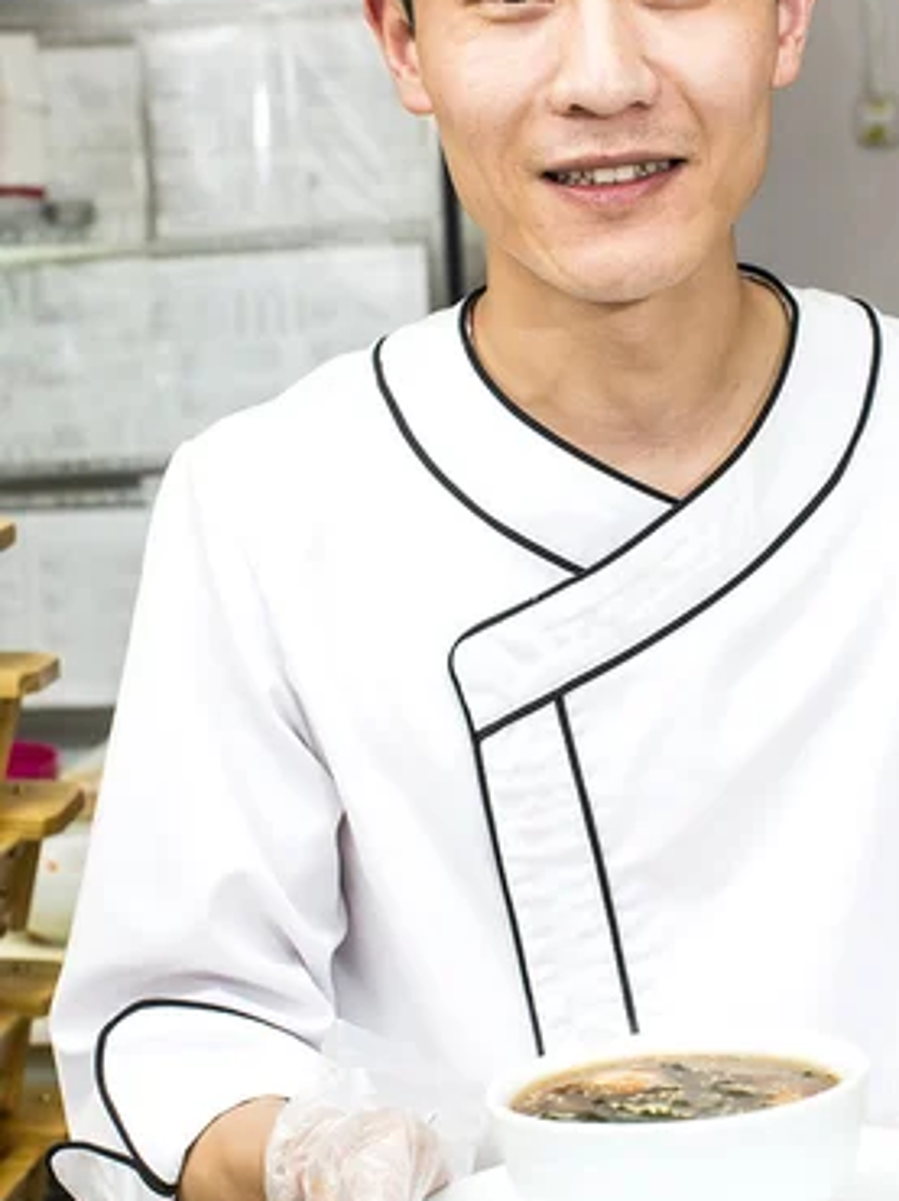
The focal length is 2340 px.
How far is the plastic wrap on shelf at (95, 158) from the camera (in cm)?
270.3
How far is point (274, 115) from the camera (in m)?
2.674
